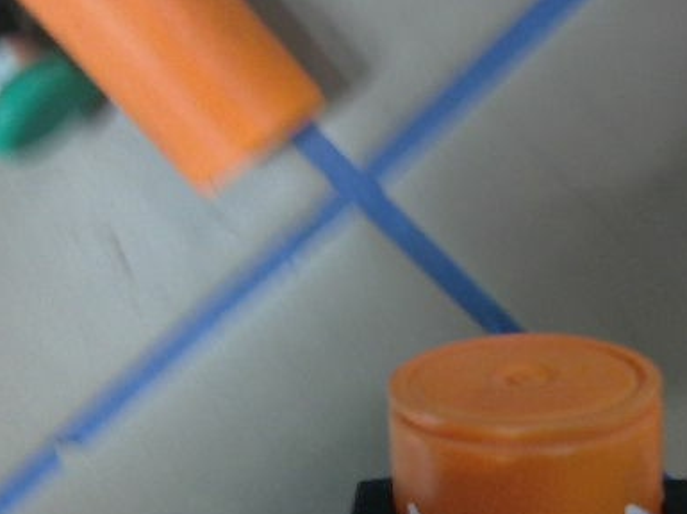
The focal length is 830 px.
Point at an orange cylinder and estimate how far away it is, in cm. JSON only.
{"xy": [527, 436], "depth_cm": 12.4}
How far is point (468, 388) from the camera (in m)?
0.141
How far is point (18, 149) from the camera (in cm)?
24.1
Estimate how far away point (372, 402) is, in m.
0.290
